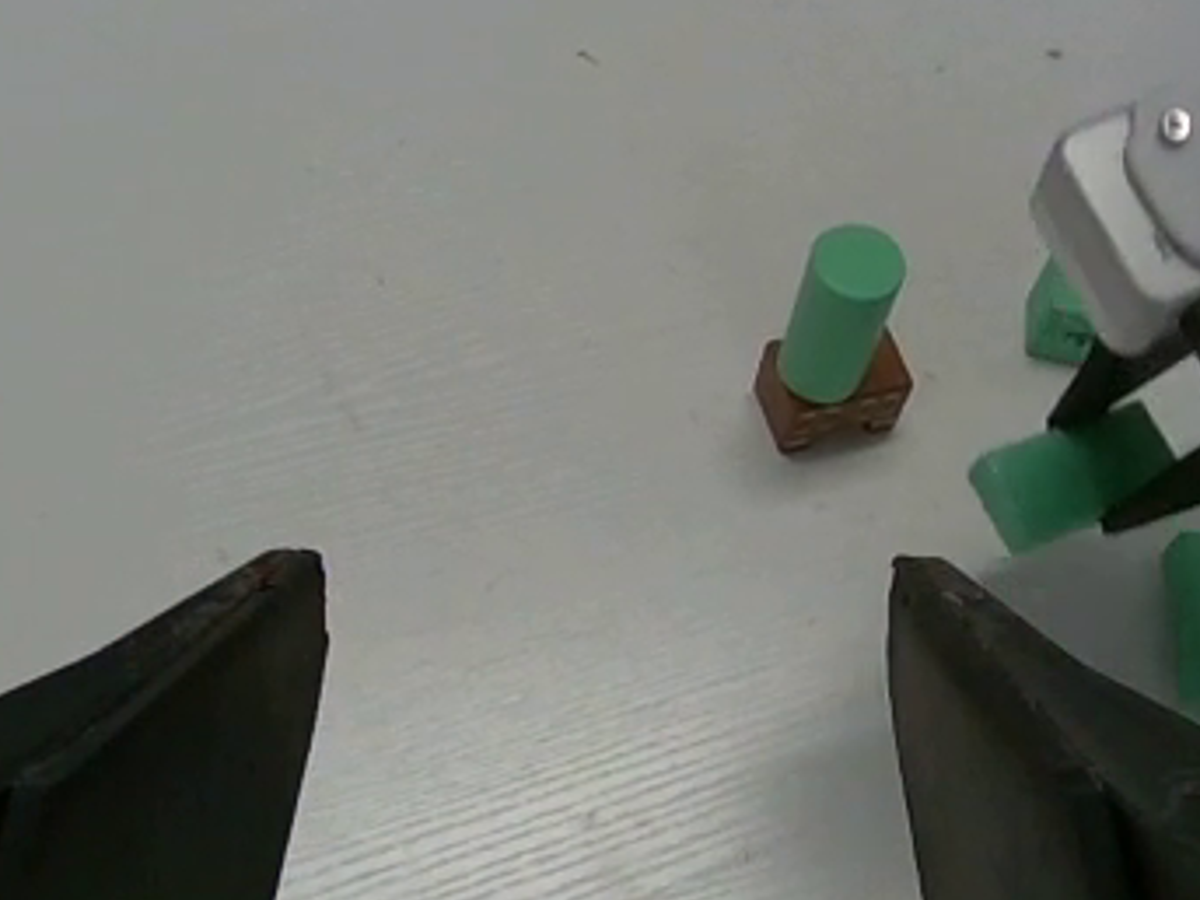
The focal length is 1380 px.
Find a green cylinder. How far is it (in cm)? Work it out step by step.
Pixel: (858, 267)
Endpoints: (799, 298), (884, 331)
Size in pixels = √((884 − 799)² + (331 − 298)²) = 91 px
Physical size ≈ 2.9 cm
Distance = focal length × physical size ÷ size in pixels = 1380 × 2.9 ÷ 91 = 44.0 cm
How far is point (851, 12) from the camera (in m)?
0.602
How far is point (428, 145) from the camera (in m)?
0.539
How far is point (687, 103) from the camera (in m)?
0.564
